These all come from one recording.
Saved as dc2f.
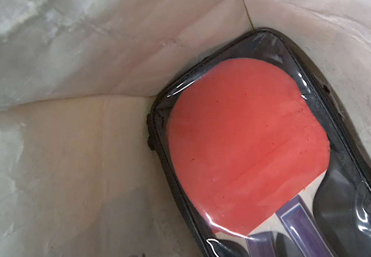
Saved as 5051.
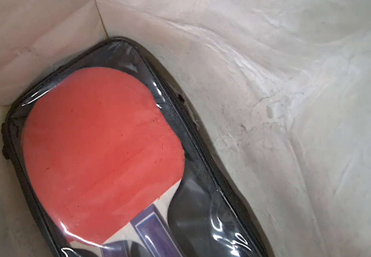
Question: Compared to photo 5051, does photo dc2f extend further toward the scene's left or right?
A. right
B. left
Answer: B

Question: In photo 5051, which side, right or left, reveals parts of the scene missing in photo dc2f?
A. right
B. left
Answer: A

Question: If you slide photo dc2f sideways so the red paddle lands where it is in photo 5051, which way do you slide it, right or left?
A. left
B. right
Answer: A

